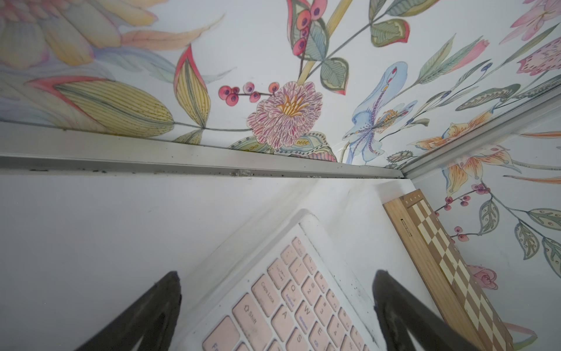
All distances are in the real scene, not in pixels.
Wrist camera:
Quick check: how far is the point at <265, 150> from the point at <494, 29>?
27.4 cm
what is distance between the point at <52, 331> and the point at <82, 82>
11.8 cm
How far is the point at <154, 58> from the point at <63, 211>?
9.2 cm
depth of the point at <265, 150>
24.0 cm
